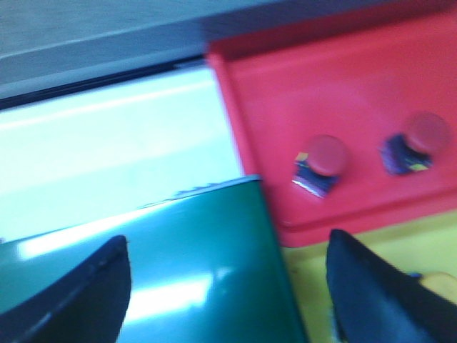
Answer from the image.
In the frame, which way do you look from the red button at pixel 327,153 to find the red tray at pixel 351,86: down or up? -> up
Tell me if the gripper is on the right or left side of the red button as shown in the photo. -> left
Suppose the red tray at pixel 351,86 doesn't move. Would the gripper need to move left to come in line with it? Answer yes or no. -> no
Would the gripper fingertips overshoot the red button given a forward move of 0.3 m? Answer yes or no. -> yes
